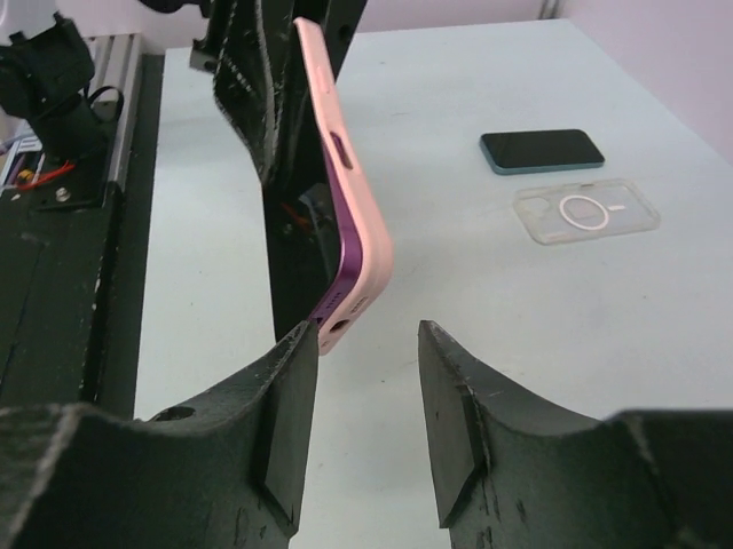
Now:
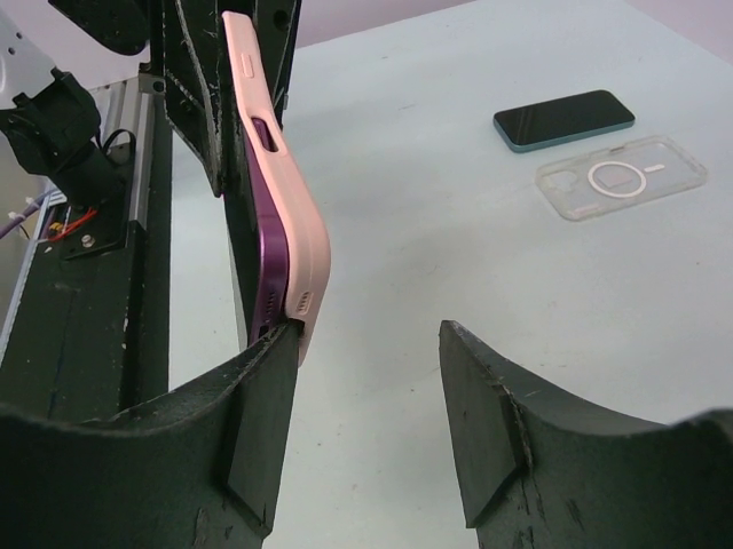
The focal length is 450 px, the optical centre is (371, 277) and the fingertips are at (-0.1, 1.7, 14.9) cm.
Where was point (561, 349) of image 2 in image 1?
[522, 358]
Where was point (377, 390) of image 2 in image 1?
[349, 378]
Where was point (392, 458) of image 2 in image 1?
[359, 443]
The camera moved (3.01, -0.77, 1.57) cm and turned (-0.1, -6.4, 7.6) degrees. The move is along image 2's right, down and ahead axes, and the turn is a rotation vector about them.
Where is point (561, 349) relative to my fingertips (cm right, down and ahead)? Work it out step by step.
Same point in image 1: (522, 358)
Lens distortion: small
Corrected for the turn = (522, 358) rotated by (0.1, 6.4, -7.6) degrees = (590, 336)
Parallax in x = 590 − 561 = 29 px
Pixels from centre = 590 − 371 = 219 px
Depth = (focal length × move right − pixels from centre × move ahead) / parallax = (450 × 3.01 − 219 × 1.57) / 29 = (1354.5 − 343.83) / 29 = 1010.67 / 29 = 34.9 cm
Right of the camera = (x − centre x) × depth / focal length = (561 − 371) × 34.9 / 450 = 14.7 cm
Down from the camera = (y − centre y) × depth / focal length = (349 − 277) × 34.9 / 450 = 5.6 cm
From the fingertips = (right, down, depth) − fingertips = (14.7, 5.6, 34.9) − (-0.1, 1.7, 14.9) = (14.8, 3.9, 20.0) cm
Between the fingers? no
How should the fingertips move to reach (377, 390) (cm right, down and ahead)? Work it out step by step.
Same point in image 1: (349, 378)
Lens distortion: small
Corrected for the turn = (349, 378) rotated by (0.1, 6.4, -7.6) degrees = (413, 376)
Parallax in x = 413 − 377 = 36 px
Pixels from centre = 413 − 371 = 42 px
Depth = (focal length × move right − pixels from centre × move ahead) / parallax = (450 × 3.01 − 42 × 1.57) / 36 = (1354.5 − 65.94) / 36 = 1288.56 / 36 = 35.8 cm
Right of the camera = (x − centre x) × depth / focal length = (377 − 371) × 35.8 / 450 = 0.5 cm
Down from the camera = (y − centre y) × depth / focal length = (390 − 277) × 35.8 / 450 = 9.0 cm
From the fingertips = (right, down, depth) − fingertips = (0.5, 9.0, 35.8) − (-0.1, 1.7, 14.9) = (0.6, 7.3, 20.9) cm
Between the fingers? no
